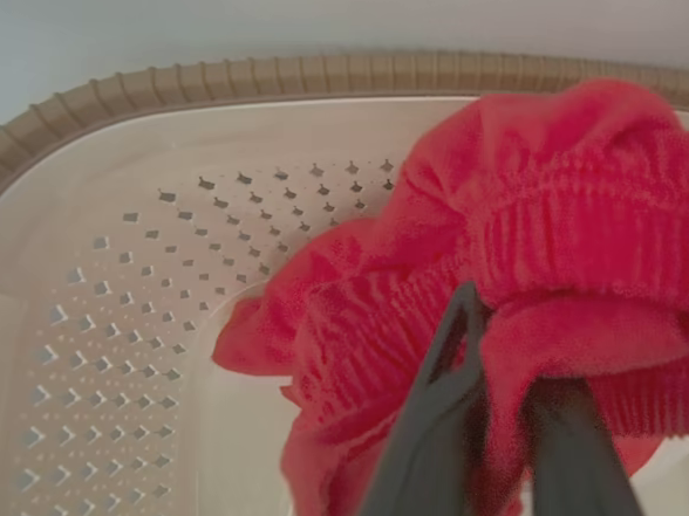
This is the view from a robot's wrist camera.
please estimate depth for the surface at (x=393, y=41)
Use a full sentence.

The surface at (x=393, y=41) appears at a camera distance of 195 millimeters.

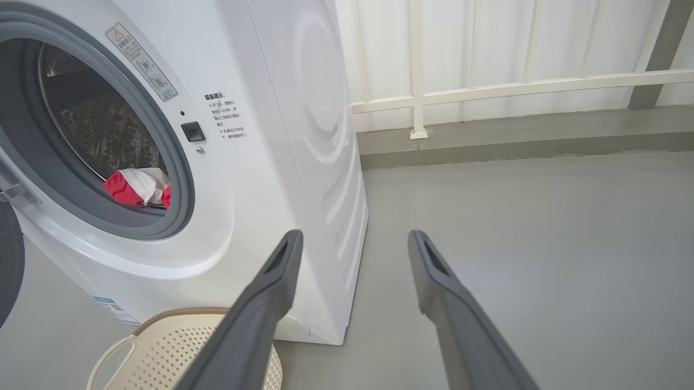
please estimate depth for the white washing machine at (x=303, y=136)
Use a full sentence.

The white washing machine at (x=303, y=136) appears at a camera distance of 376 millimeters.

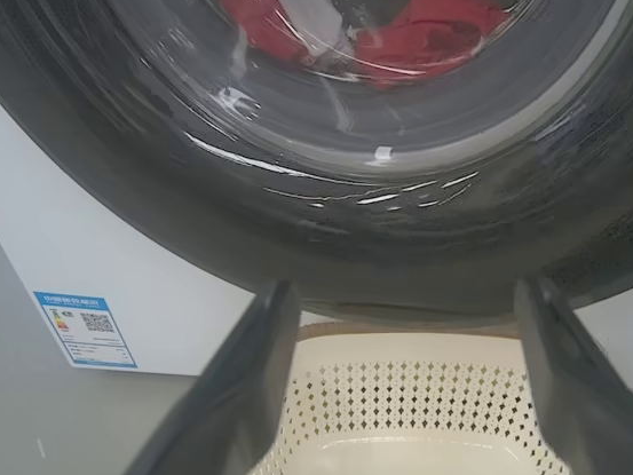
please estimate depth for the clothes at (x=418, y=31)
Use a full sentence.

The clothes at (x=418, y=31) appears at a camera distance of 424 millimeters.

